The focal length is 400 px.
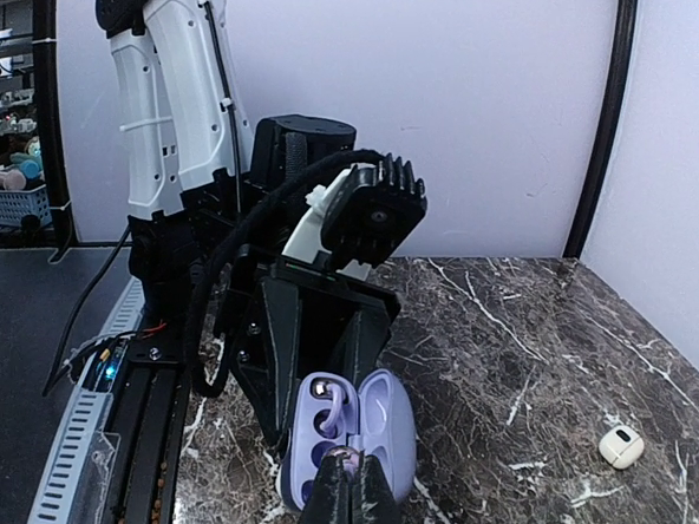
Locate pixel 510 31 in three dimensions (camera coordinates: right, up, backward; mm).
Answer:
(278, 399, -585)

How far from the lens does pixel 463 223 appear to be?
74.5cm

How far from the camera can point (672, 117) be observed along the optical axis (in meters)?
0.523

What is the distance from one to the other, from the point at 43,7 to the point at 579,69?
3.057 ft

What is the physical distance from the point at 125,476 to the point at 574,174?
88.3cm

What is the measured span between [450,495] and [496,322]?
28.9cm

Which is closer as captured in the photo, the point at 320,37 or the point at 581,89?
the point at 320,37

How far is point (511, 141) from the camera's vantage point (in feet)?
2.242

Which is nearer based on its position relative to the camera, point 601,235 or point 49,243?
point 49,243

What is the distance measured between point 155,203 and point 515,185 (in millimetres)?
631

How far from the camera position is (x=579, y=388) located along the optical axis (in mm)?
423

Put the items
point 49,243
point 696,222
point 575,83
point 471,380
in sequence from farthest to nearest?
1. point 575,83
2. point 49,243
3. point 696,222
4. point 471,380

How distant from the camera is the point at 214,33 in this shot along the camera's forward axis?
0.292 metres

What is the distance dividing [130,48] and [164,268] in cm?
22.8

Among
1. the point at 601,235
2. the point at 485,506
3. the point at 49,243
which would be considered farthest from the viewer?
the point at 601,235

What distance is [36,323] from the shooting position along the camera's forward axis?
41.6cm

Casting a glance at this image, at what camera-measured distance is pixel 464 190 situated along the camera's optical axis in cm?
71.3

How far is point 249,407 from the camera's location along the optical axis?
1.212 ft

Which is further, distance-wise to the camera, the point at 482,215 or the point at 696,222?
the point at 482,215

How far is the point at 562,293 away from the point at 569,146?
0.305m

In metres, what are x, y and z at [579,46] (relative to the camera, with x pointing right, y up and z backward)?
(0.437, 0.412, -0.612)

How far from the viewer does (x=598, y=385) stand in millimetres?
426

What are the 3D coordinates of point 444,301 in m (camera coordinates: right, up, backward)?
(0.138, -0.057, -0.576)
